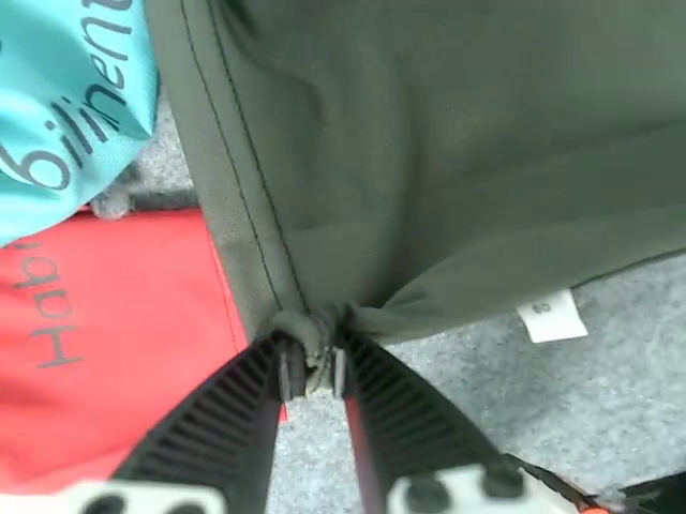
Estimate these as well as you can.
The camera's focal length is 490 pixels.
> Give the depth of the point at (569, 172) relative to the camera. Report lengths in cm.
approximately 17.1cm
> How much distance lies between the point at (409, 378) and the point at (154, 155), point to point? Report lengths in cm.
approximately 11.6cm
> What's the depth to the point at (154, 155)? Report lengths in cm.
approximately 16.7cm
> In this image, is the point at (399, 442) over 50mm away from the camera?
yes
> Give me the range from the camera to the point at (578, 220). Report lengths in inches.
approximately 6.9in
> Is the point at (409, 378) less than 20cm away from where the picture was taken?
yes
